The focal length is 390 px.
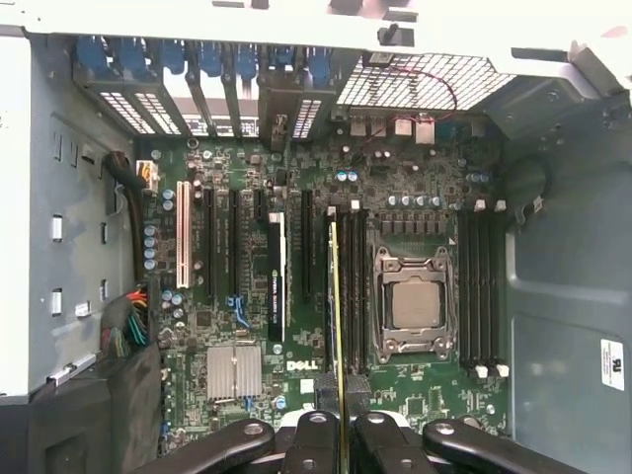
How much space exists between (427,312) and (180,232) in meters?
0.220

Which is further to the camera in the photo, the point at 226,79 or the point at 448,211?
the point at 448,211

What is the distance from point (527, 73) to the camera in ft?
0.732

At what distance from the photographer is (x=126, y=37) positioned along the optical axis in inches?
7.11

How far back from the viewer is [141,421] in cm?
25.2

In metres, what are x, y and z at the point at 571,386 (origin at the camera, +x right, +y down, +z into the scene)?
(0.192, 0.108, 0.290)

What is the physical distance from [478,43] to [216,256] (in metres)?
0.239

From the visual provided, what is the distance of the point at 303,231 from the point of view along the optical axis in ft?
1.100

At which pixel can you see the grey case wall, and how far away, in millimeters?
(563, 297), 297 millimeters

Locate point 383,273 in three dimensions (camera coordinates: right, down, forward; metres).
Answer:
(0.061, 0.026, 0.343)

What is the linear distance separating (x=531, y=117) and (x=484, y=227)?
0.111 m

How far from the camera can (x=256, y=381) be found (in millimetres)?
323

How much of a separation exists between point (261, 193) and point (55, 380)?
193 mm

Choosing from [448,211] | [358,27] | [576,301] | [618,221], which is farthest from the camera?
[448,211]

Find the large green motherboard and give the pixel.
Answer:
(434, 400)

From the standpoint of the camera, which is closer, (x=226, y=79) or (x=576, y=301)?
(x=226, y=79)

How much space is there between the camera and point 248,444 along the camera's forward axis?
0.098 m

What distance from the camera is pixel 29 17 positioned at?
0.567 feet

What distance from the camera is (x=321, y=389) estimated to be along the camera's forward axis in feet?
0.494
